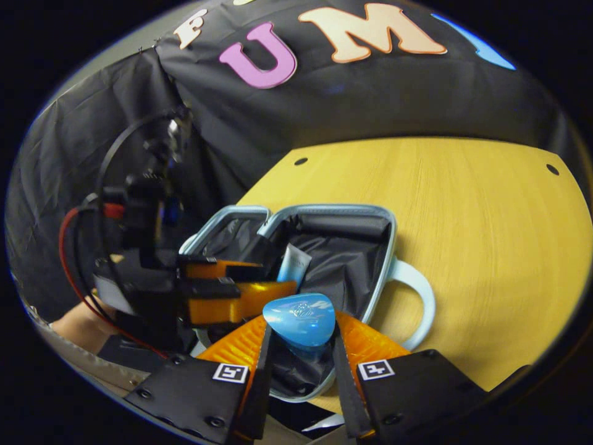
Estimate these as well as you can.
Need the camera-distance difference: the blue bottle located at column 300, row 321 minus pixel column 233, row 370. Give it in cm. -> 4.7 centimeters
What's the distance from my viewpoint to the pale blue handle located at column 428, row 298, in cm? -> 19.5 centimeters
How far into the scene is pixel column 370, row 89, counting from the camera, in cm? -> 45.4 centimeters
